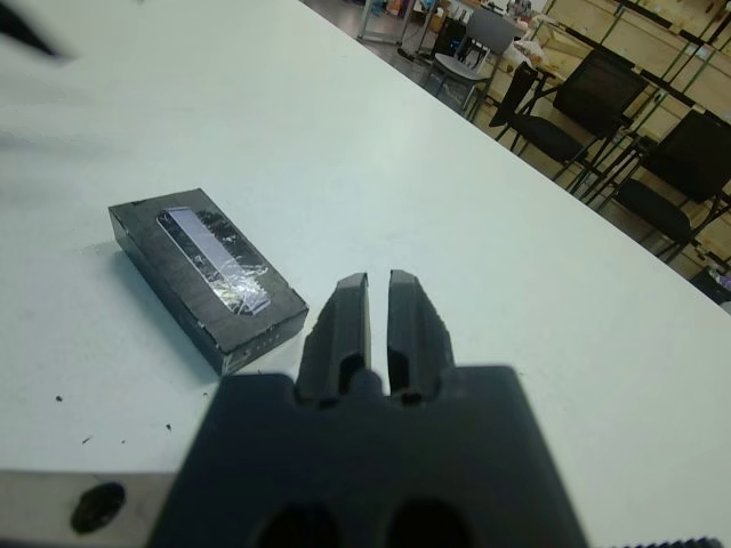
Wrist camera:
what depth is the closed box at
[centimeters] Leave out the unit. If it isn't there, say "NOT_FOUND".
18.1
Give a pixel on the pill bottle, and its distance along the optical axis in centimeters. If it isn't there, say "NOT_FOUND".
NOT_FOUND
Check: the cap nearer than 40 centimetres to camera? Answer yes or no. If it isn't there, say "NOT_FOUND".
NOT_FOUND
